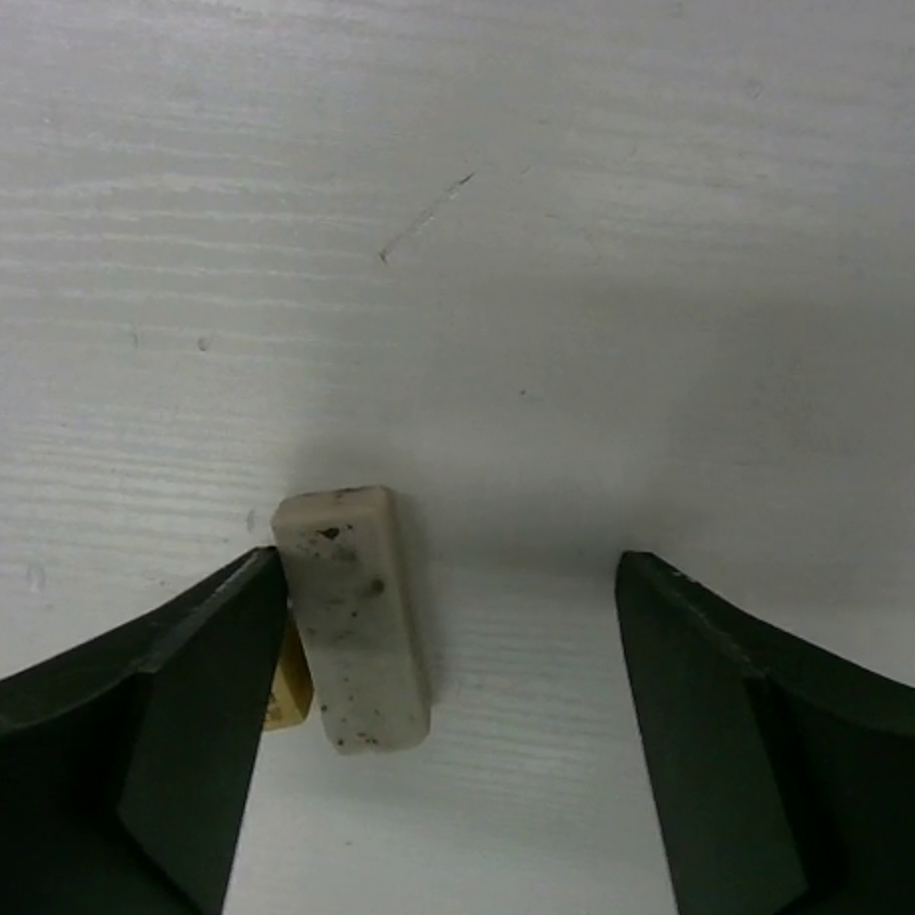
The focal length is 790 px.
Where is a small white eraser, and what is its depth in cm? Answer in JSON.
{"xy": [337, 535], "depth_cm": 14.1}
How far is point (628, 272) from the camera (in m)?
0.131
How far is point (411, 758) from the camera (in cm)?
17.1
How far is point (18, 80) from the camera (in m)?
0.124
